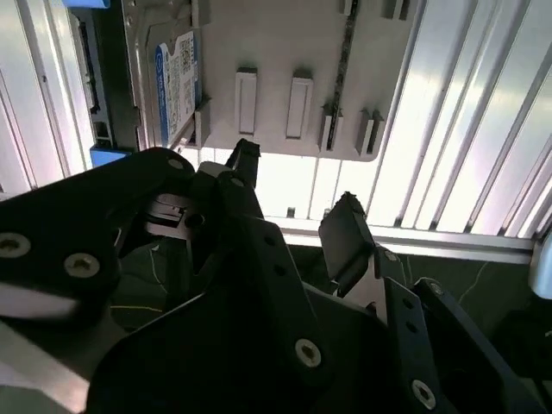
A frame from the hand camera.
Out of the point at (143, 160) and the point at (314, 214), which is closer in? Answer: point at (143, 160)
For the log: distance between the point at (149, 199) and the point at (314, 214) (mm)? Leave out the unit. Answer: 294
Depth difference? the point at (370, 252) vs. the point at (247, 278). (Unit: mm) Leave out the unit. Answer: 43
